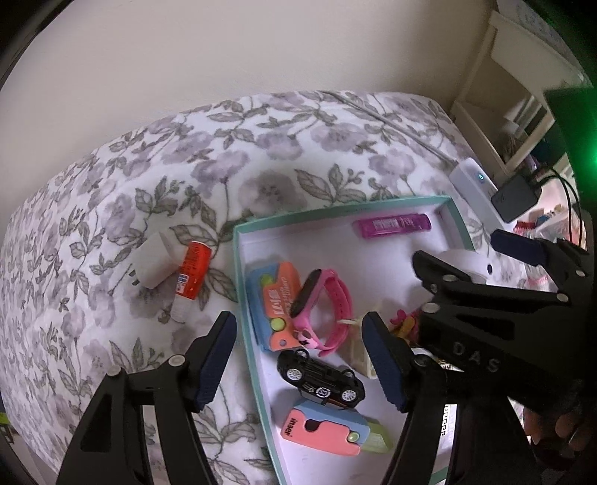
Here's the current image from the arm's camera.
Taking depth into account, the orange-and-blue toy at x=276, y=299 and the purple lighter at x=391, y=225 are 13.1cm apart.
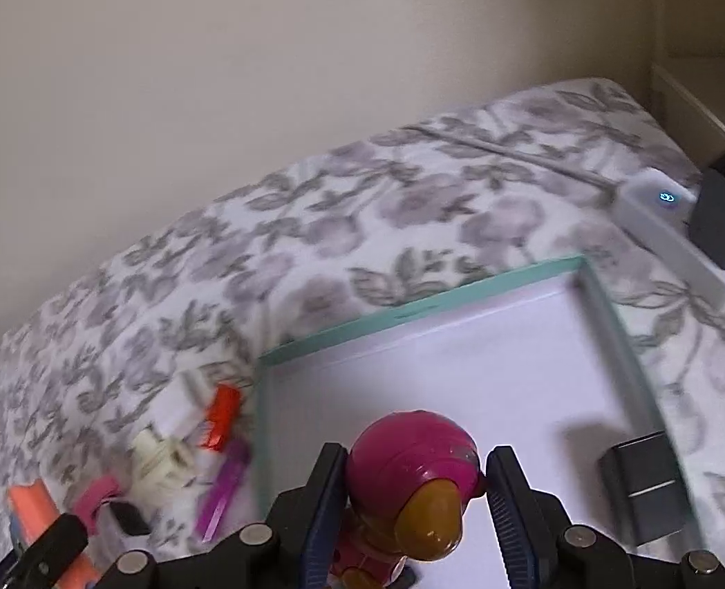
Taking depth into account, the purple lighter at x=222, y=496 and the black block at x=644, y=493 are 26.0cm apart.
